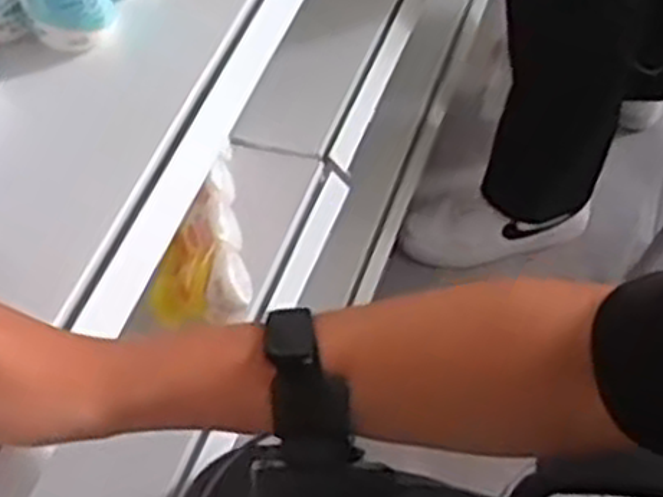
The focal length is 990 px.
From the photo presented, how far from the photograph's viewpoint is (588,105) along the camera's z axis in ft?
4.127

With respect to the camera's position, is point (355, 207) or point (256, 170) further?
point (355, 207)

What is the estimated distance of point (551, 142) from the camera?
1286 mm

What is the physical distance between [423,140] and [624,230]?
1.264 ft

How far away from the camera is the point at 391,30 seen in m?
1.064

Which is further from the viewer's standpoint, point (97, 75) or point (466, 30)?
point (466, 30)

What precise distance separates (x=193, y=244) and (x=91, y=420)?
15.87 inches

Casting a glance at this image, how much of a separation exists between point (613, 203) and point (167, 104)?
1029 millimetres

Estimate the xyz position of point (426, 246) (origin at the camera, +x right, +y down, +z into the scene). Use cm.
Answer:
(13.5, -0.3, 140.5)

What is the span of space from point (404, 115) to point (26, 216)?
0.829 meters

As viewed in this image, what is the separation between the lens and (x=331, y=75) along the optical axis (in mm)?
1023

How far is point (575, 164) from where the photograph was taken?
51.31 inches

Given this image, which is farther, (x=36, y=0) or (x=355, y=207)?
(x=355, y=207)

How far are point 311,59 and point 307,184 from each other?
5.67 inches

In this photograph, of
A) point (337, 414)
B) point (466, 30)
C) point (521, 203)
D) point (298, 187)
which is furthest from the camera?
point (466, 30)

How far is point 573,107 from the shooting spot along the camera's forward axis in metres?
1.256

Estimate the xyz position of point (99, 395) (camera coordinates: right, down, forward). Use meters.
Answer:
(-0.104, 0.066, 0.449)

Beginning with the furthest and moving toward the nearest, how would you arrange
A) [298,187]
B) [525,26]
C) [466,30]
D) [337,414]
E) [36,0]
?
[466,30]
[525,26]
[298,187]
[36,0]
[337,414]

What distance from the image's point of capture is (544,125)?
1272 mm

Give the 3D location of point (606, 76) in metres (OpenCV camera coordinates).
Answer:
(0.341, -0.213, 1.224)

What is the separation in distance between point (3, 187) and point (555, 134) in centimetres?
81.5

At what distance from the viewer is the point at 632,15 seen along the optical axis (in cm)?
116.5

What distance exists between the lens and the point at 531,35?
1192 mm
